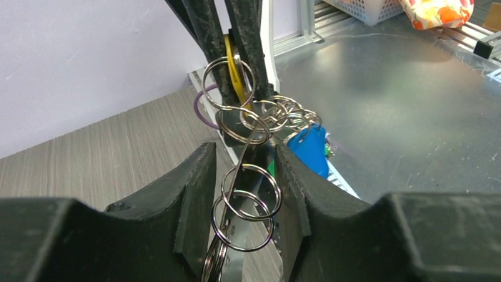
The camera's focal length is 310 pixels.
The remaining forward travel before the fingers are even with the brushed grey metal sheet @ (410, 110) is 25cm.
Lining my fingers up with the brushed grey metal sheet @ (410, 110) takes a sideways move of 27cm to the right.
